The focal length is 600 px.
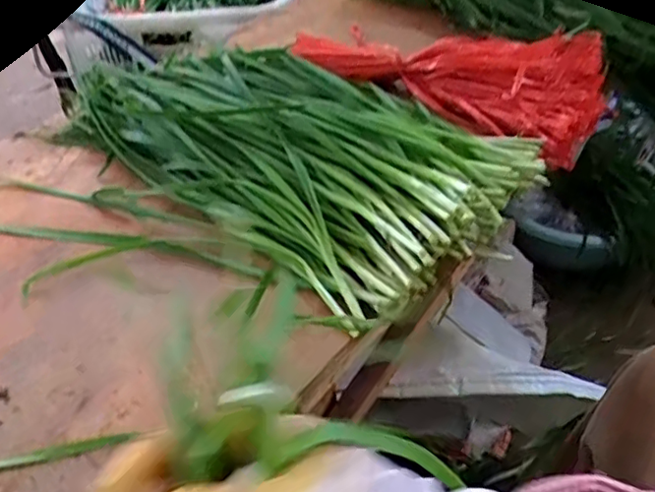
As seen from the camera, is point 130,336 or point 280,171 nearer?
point 130,336

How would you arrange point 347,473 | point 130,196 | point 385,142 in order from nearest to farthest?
point 347,473 → point 385,142 → point 130,196

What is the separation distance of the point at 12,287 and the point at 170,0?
0.762 meters

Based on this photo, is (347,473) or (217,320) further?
(217,320)

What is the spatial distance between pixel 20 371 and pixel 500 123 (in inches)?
17.59

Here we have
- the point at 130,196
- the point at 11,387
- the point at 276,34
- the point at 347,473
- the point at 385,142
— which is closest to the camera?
the point at 347,473

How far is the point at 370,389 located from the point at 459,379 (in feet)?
0.383

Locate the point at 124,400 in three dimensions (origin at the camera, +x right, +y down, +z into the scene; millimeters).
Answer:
(-135, 103, 402)

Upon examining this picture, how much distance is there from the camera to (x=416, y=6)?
0.757m

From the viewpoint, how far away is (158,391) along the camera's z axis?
1.326ft

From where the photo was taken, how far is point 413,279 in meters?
0.426

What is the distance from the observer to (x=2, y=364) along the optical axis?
425mm

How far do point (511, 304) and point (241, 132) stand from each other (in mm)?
533

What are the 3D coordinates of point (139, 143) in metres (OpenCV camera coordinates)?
(-0.179, -0.098, 0.574)

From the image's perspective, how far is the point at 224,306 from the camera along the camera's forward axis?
0.433m

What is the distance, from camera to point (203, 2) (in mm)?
1077

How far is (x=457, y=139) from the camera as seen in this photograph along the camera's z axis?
0.492m

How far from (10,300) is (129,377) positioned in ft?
0.418

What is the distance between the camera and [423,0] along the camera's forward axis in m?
0.746

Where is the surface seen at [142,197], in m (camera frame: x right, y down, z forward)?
(-0.163, -0.043, 0.529)

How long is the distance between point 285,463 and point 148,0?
41.34 inches

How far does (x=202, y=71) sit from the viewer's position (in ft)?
2.101

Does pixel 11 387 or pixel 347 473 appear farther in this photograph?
pixel 11 387
